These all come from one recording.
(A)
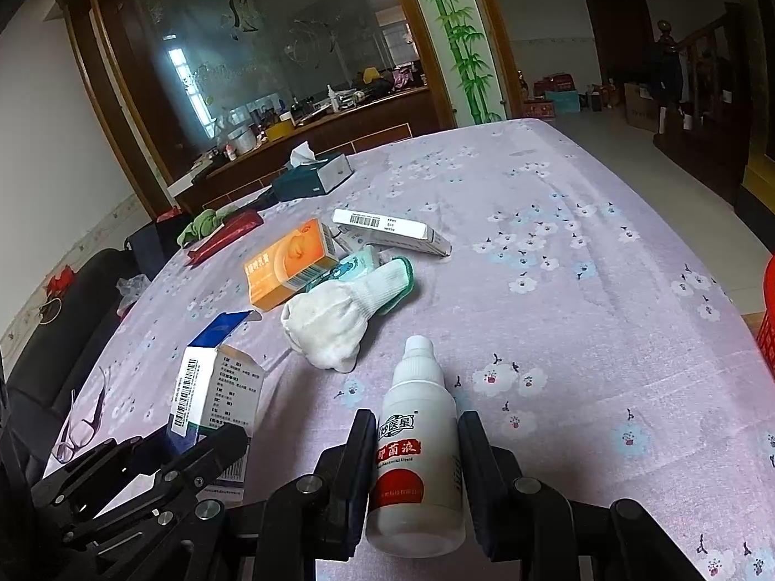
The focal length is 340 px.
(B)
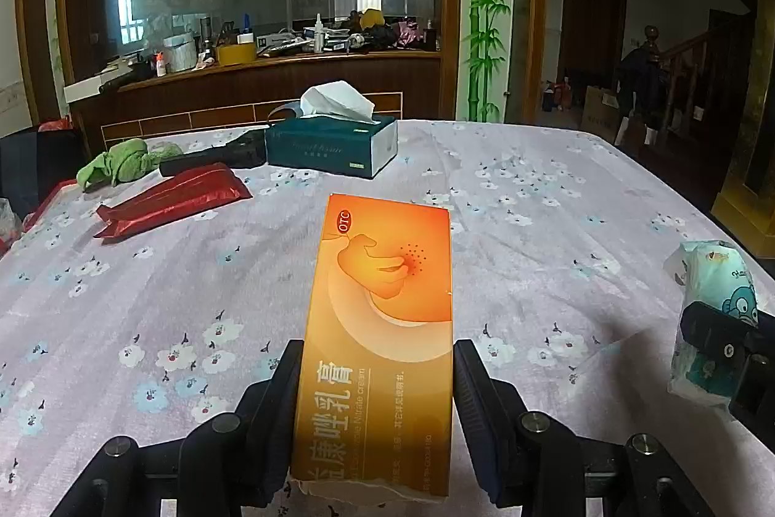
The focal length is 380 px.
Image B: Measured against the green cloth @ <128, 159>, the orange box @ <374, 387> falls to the right in the image.
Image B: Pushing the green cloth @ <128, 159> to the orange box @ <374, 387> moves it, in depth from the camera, closer
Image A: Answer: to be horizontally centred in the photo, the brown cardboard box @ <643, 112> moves left.
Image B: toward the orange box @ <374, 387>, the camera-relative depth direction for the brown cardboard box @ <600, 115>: closer
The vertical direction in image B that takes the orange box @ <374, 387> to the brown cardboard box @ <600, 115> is up.
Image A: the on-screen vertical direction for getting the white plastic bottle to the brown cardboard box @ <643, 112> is up
